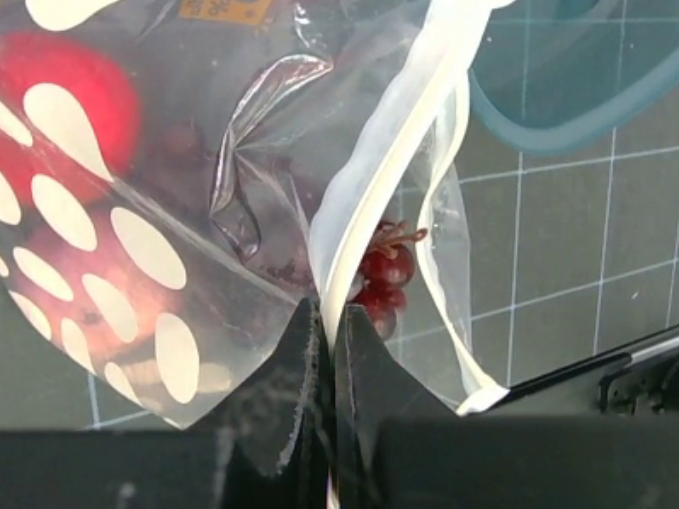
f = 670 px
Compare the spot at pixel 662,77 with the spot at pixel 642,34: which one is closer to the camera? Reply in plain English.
The spot at pixel 662,77, it seems.
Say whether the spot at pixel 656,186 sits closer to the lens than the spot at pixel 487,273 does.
No
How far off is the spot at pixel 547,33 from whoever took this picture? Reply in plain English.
I'd say 47.4 centimeters.
